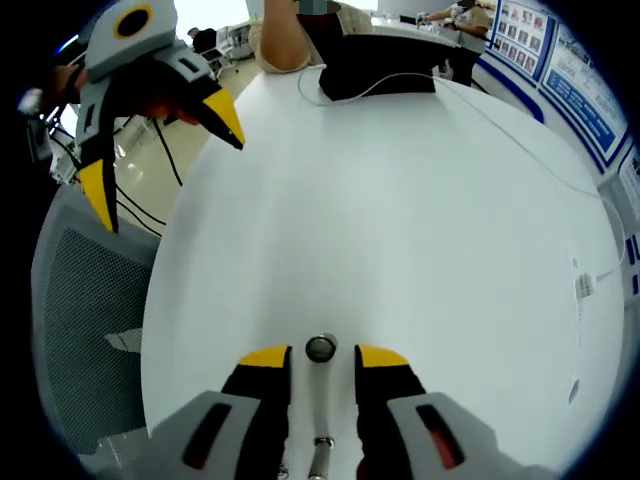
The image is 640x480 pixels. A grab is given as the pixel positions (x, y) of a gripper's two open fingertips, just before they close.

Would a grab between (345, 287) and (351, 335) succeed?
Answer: No

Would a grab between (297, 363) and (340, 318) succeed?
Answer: Yes

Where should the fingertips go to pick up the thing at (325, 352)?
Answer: [[302, 326], [345, 364]]

